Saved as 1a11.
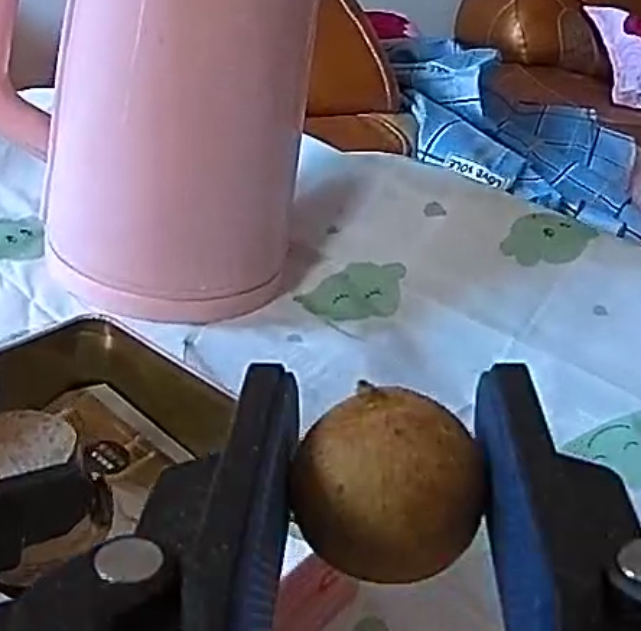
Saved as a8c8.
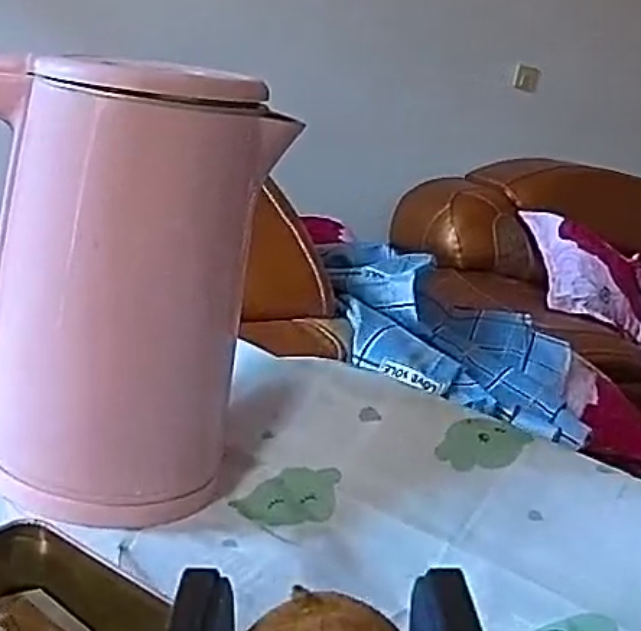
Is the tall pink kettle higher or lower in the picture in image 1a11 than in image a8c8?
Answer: higher
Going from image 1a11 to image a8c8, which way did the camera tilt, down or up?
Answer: up
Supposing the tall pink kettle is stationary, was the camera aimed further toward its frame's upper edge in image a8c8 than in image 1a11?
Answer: yes
